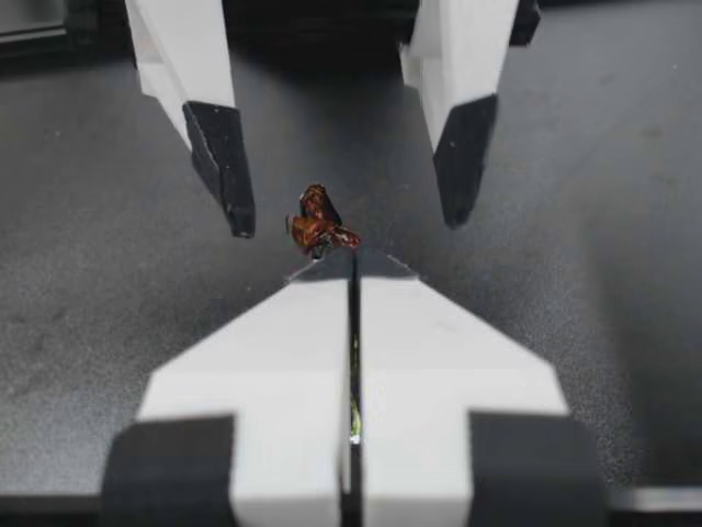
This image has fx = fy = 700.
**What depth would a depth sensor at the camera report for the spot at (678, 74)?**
around 480 mm

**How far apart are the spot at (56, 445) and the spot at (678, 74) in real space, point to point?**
around 457 mm

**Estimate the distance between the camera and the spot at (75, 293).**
around 418 mm

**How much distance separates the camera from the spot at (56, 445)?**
around 361 mm

